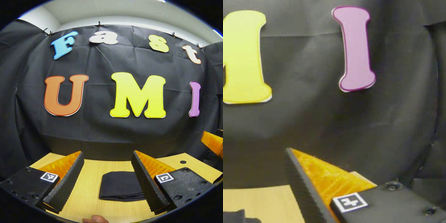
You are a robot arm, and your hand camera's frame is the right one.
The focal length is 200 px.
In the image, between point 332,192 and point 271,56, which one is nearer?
point 332,192

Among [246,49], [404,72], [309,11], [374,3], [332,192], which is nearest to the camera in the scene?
[332,192]

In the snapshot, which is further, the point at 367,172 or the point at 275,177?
the point at 367,172

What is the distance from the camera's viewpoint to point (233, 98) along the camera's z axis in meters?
0.488

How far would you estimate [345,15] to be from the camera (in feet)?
1.995

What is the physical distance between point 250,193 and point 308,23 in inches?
25.51

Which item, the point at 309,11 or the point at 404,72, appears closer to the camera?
the point at 309,11

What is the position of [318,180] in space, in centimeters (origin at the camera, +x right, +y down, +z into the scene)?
(-0.5, 4.6, 11.4)

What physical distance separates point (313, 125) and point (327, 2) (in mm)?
453

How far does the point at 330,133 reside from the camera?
2.176ft

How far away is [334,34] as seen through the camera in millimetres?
597

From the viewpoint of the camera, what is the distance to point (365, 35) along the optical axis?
2.122 ft

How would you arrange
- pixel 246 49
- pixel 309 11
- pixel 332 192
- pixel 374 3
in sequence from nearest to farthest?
pixel 332 192, pixel 246 49, pixel 309 11, pixel 374 3

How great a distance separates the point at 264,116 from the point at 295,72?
0.168m

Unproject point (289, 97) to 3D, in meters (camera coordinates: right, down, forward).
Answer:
(-0.129, -0.045, 0.559)

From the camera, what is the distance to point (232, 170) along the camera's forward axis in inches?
21.35

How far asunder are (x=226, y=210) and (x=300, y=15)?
70.2cm

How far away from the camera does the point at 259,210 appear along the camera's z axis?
496 millimetres

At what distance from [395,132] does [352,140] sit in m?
0.205

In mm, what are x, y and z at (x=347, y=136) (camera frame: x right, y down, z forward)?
(52, 96, 705)

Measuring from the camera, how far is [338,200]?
88 mm

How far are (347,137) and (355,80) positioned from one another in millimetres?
218

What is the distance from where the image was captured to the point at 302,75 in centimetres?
56.7
